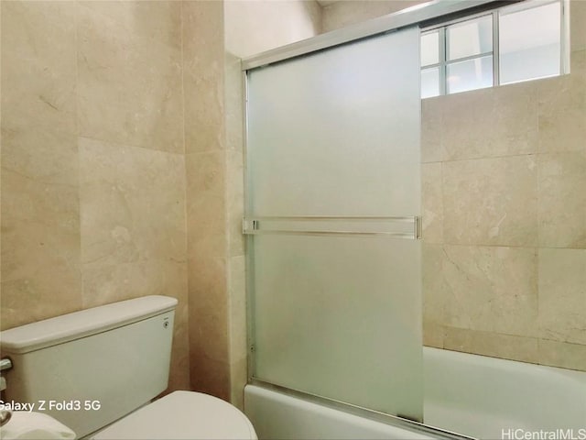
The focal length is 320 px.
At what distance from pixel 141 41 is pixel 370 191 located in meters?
1.09

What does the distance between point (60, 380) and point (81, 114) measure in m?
0.85

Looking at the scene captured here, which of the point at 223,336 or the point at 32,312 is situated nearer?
the point at 32,312

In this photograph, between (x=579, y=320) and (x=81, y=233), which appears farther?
(x=579, y=320)

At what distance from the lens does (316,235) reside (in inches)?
50.9

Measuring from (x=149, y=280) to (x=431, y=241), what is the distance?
4.89ft

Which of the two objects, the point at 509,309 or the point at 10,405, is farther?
the point at 509,309

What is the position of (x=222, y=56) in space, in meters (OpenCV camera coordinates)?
(-0.30, -0.69, 1.36)

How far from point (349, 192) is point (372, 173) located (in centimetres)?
11

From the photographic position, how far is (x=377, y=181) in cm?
114

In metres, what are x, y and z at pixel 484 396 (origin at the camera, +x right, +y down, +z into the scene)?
(0.97, 0.89, 1.62)

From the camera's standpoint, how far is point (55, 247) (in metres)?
1.04

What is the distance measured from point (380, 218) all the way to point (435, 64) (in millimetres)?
1370

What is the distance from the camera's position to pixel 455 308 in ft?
5.89

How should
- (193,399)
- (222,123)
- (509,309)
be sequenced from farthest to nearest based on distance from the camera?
(509,309)
(222,123)
(193,399)

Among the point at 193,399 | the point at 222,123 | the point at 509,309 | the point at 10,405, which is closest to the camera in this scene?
the point at 10,405

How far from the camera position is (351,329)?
123 cm

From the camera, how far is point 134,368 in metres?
1.09

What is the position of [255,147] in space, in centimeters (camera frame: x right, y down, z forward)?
(-17, -33, 144)

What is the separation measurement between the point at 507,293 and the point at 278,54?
1619 millimetres

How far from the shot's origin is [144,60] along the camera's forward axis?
1.30m

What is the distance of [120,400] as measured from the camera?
1.05 meters

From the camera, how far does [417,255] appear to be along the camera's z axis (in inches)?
42.5
